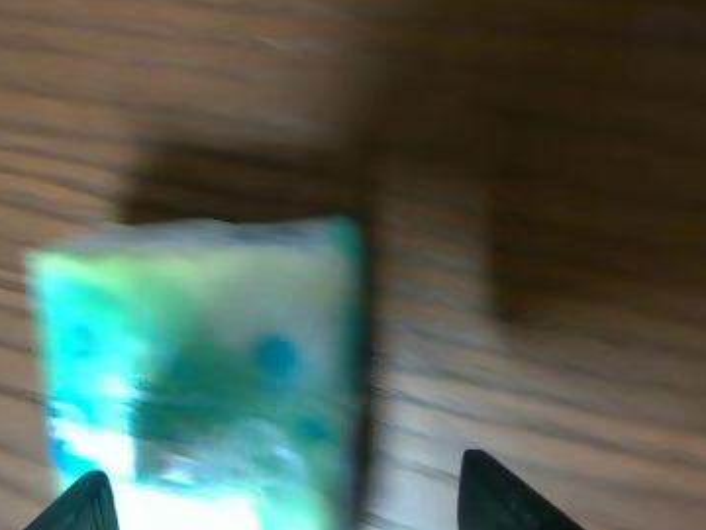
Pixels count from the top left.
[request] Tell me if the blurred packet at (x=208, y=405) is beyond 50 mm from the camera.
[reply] yes
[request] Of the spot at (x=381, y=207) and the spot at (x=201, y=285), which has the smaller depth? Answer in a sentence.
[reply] For the spot at (x=381, y=207) versus the spot at (x=201, y=285), closer to the camera is the spot at (x=201, y=285).
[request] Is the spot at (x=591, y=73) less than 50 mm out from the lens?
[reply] no
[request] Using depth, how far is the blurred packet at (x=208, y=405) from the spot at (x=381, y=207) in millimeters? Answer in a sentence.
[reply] In the real scene, the blurred packet at (x=208, y=405) and the spot at (x=381, y=207) are separated by 47 mm, point to point.
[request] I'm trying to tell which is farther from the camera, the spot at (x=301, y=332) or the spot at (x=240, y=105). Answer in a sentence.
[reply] In terms of distance to the camera, between the spot at (x=301, y=332) and the spot at (x=240, y=105) the larger belongs to the spot at (x=240, y=105).
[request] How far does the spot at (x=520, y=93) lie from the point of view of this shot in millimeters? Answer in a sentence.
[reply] From where the picture was taken, the spot at (x=520, y=93) is about 112 mm away.
